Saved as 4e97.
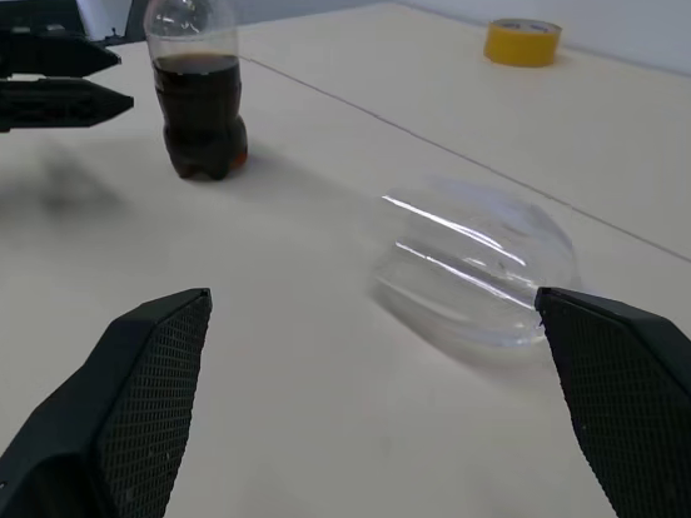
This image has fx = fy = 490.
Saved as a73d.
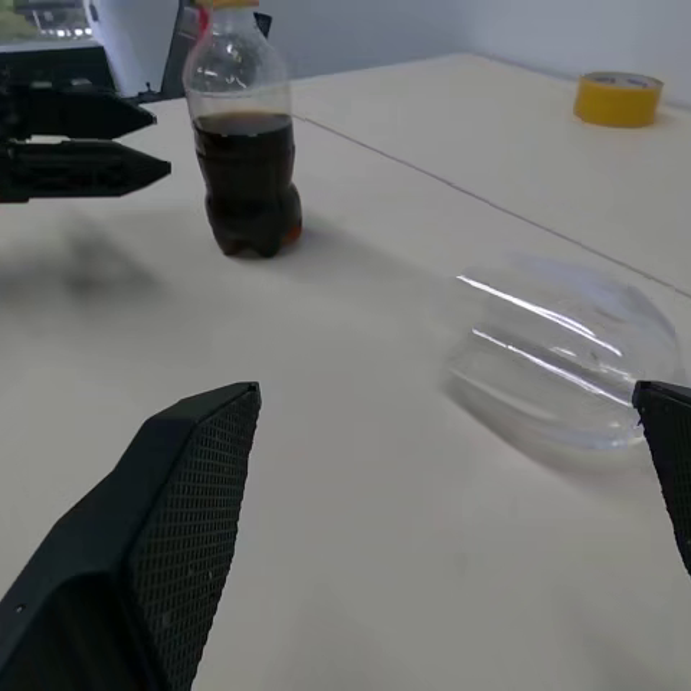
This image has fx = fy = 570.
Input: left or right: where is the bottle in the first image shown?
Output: Left.
